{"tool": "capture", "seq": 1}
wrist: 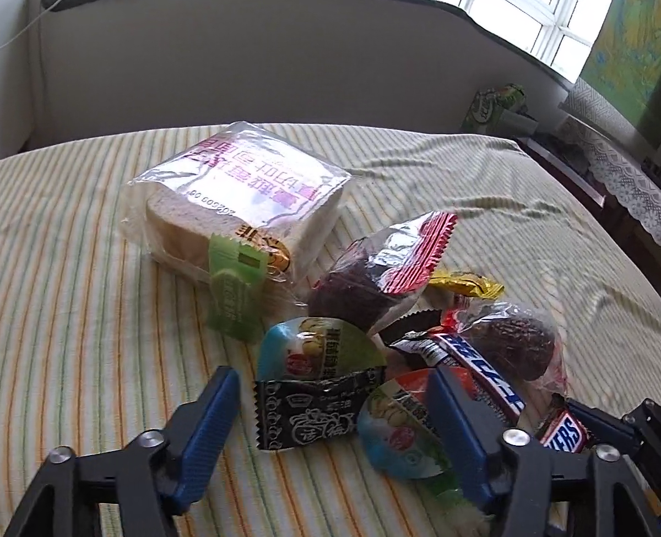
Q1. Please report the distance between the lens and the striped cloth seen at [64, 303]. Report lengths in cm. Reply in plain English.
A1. That's 12.5 cm.

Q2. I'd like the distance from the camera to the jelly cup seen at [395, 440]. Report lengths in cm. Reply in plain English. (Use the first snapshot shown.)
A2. Roughly 10.6 cm.

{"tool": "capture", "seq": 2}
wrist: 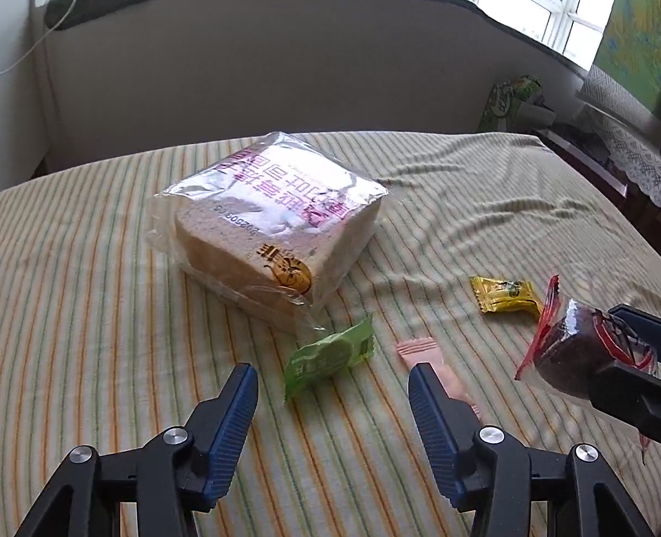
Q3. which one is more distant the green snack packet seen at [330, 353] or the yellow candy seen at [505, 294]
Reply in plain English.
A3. The yellow candy, by depth.

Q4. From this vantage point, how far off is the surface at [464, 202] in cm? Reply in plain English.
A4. Looks like 25.4 cm.

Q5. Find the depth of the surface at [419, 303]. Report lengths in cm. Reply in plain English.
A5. Roughly 17.4 cm.

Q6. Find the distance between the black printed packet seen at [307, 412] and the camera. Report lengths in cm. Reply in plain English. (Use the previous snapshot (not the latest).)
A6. It's roughly 10.9 cm from the lens.

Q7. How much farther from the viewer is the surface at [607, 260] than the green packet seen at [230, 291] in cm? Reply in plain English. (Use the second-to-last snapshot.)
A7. Looks like 15.1 cm.

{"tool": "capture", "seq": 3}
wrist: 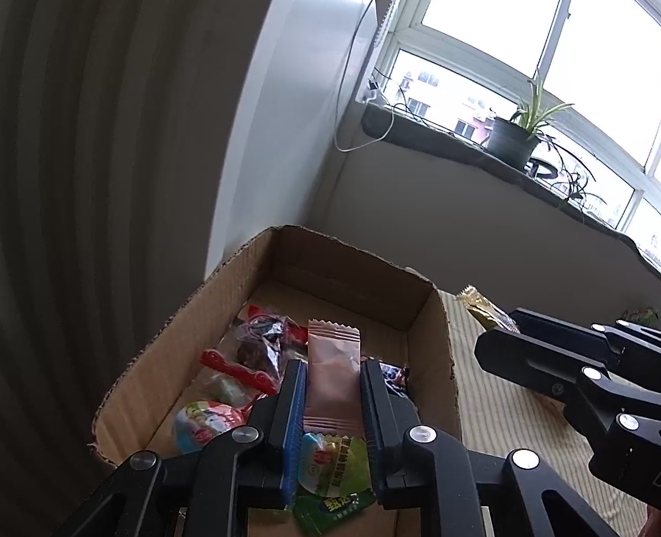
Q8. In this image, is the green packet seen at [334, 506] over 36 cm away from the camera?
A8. no

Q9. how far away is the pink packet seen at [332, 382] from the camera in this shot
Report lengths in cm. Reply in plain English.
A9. Maybe 11.8 cm.

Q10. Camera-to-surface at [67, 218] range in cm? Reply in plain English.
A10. That's 19.8 cm.

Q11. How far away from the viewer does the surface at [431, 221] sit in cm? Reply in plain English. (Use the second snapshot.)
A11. It's 22.6 cm away.

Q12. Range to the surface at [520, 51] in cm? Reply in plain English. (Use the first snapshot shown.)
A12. Around 72.4 cm.

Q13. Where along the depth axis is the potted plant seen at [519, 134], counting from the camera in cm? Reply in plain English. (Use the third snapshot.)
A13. Somewhere near 74.4 cm.

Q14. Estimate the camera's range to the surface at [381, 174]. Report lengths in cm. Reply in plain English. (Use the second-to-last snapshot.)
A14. It's roughly 26.1 cm from the lens.

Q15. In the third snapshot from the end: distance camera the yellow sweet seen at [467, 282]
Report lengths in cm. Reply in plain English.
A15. It's roughly 16.6 cm from the lens.

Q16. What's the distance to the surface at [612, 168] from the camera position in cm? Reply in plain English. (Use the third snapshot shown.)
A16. Depth: 129.2 cm.

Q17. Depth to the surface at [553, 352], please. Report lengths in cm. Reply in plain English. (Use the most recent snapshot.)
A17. It's about 10.0 cm away.

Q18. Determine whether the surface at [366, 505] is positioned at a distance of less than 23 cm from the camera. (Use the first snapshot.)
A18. yes

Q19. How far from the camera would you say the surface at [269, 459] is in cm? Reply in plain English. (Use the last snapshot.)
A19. 7.1 cm.

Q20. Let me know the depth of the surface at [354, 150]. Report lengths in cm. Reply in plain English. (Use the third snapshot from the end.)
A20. Estimated at 28.6 cm.

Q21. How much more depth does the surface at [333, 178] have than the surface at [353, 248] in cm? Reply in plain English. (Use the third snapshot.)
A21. 49.5 cm.

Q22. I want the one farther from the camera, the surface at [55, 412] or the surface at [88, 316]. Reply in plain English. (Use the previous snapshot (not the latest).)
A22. That's the surface at [88, 316].

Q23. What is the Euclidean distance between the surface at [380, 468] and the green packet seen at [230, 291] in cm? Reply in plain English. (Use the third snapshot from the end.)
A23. 9.0 cm or so.

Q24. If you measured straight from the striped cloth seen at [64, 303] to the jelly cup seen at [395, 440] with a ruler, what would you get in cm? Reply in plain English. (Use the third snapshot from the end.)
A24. Looks like 15.8 cm.

